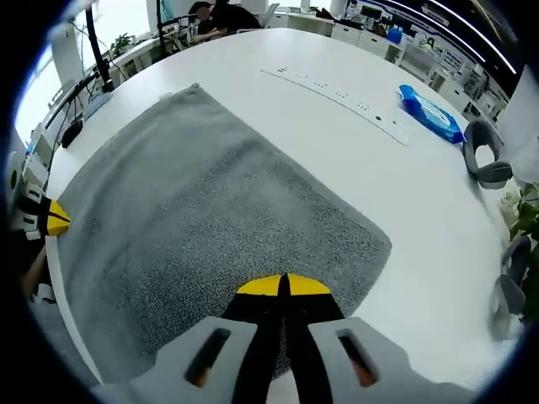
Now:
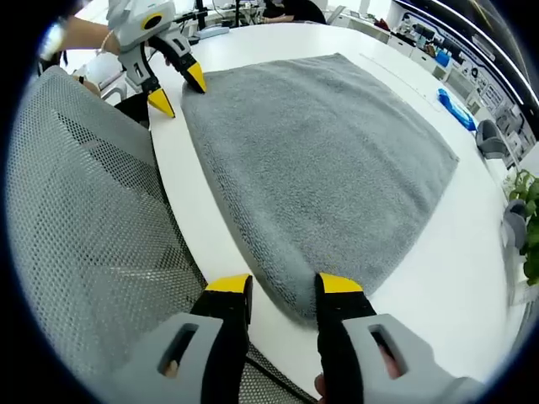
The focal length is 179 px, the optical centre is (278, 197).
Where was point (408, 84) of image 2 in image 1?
[347, 102]
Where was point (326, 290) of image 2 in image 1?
on the gripper
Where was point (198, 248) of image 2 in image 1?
out of view
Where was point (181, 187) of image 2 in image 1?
out of view
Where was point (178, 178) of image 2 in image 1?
out of view
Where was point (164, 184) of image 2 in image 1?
out of view
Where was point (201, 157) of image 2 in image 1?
out of view
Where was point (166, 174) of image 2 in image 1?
out of view
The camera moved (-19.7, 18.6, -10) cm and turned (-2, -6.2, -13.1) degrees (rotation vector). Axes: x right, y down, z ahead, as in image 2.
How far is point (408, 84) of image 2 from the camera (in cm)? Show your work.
Same point in image 1: (347, 102)
Lens distortion: too large to triangulate
Depth by eye ≈ 31.9 cm
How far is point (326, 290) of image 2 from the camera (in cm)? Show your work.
Same point in image 1: it moves with the camera, so can't triangulate
Depth by eye ≈ 8.7 cm
